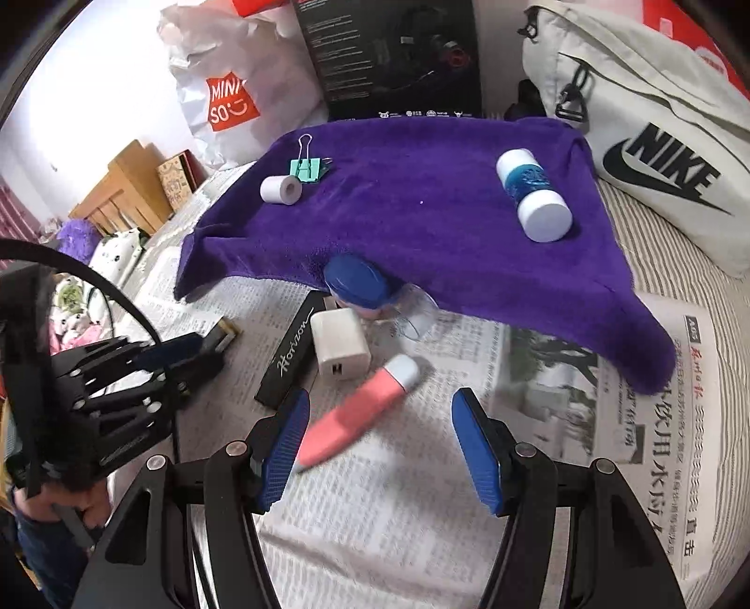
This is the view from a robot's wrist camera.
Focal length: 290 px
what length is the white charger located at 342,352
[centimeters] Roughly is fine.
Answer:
I'd say 4 cm.
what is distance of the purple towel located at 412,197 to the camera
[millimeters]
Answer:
I'd say 220 mm.
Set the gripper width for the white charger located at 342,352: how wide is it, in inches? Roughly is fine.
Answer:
I'd say 1 in.
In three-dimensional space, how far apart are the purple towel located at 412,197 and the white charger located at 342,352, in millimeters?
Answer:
Looks like 150 mm.
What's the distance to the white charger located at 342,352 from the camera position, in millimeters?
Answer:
Roughly 135 mm from the viewpoint.
